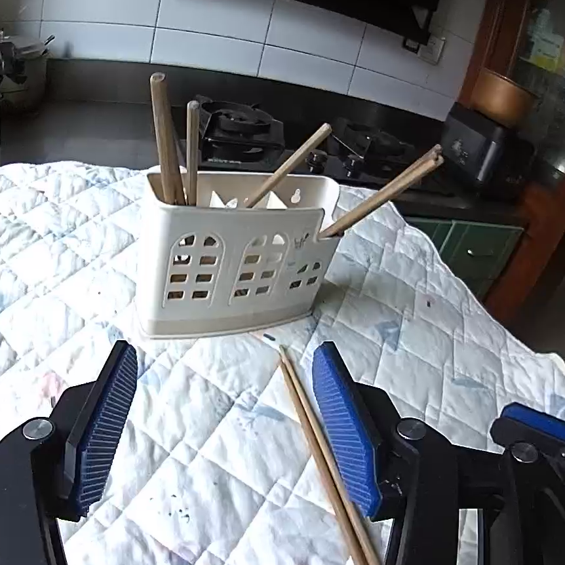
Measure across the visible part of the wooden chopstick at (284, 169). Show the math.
Real size ≈ 9.1 cm
Opposite edges: (246, 206), (330, 125)
Size in pixels = sqrt((330 - 246)^2 + (206 - 125)^2) = 117 px
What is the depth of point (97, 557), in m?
0.20
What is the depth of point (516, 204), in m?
1.11
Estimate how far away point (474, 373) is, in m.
0.41
